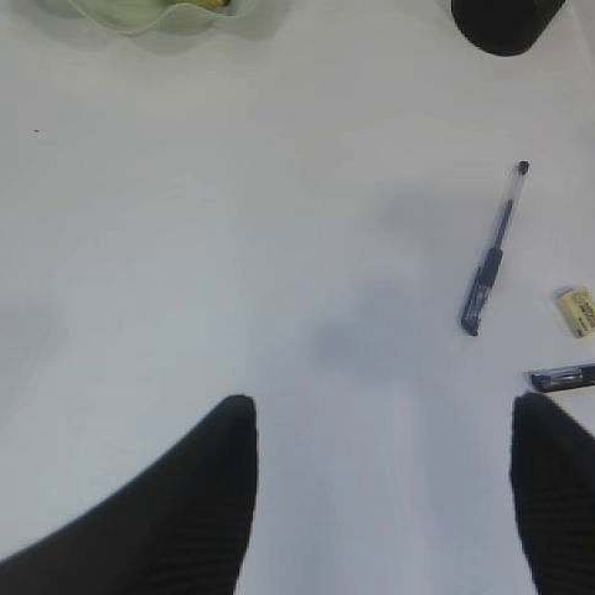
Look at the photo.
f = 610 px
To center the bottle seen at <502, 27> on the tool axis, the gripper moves 95 millimetres to the right and 82 millimetres up.
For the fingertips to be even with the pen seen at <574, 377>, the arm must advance 263 millimetres.
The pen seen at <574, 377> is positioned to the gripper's right.
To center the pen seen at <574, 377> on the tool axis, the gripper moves 131 millimetres to the right and 140 millimetres down.
